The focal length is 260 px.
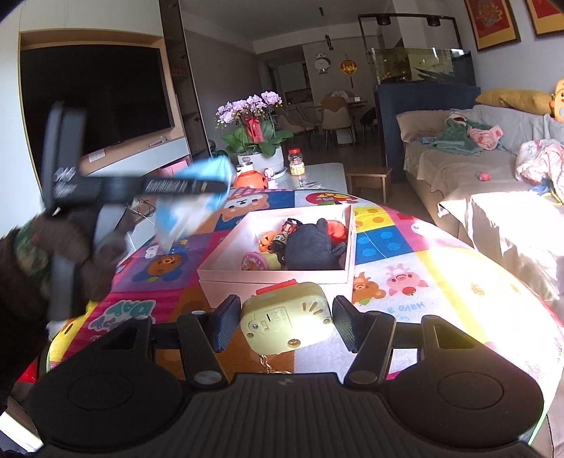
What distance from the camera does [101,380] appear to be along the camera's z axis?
0.045 metres

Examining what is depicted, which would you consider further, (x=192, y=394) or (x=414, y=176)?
(x=414, y=176)

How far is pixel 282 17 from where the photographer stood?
3.486m

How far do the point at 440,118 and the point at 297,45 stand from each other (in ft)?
14.129

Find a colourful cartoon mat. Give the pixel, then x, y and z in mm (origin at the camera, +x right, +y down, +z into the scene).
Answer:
(405, 282), at (161, 60, 327)

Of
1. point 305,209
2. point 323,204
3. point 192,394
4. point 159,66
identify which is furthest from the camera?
point 159,66

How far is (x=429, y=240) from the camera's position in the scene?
1.307ft

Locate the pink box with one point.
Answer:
(275, 278)

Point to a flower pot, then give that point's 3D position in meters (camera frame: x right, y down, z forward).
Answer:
(269,163), at (-0.086, -0.386, 1.339)

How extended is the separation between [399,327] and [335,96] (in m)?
4.142

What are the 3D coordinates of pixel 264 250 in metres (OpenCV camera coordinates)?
(-0.037, 0.022, 0.445)

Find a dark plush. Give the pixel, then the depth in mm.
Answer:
[310,246], 329 mm

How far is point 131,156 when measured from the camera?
183.4cm

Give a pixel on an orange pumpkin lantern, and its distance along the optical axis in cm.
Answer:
(248, 179), 105.2 cm

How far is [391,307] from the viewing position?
11.54 inches

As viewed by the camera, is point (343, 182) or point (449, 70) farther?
point (449, 70)

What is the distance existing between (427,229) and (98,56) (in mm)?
2525

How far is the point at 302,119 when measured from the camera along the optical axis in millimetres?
4389

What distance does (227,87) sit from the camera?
3.585 meters

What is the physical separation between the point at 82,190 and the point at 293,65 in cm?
634.4

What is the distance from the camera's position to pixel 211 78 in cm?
318.3

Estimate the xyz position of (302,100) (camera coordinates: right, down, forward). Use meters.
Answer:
(0.370, -3.043, 5.265)

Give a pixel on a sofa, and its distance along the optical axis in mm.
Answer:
(494, 175), 819 mm
